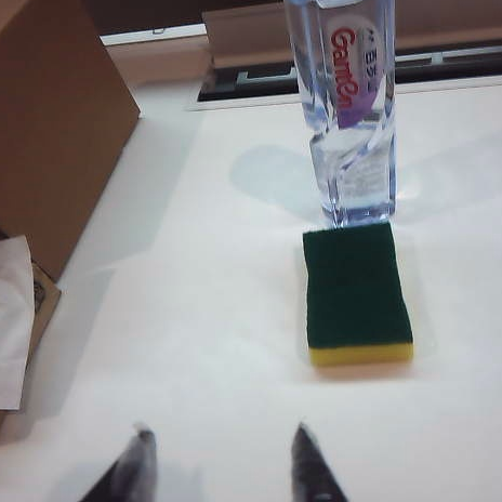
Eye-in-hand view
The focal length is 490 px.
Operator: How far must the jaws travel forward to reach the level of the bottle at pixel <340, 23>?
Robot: Approximately 220 millimeters.
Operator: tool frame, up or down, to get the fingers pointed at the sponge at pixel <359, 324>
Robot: For pointing at the sponge at pixel <359, 324>, the required vertical shift in the gripper frame is down.
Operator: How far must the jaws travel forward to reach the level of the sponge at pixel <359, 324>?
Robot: Approximately 193 millimeters.
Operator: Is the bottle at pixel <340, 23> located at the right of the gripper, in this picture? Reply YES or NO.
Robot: YES
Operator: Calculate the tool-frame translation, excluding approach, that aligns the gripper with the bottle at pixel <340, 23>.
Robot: Move the gripper 39 millimeters to the right and 43 millimeters up.
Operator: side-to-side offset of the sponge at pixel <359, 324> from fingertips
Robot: Best guess: 63 millimeters to the right.
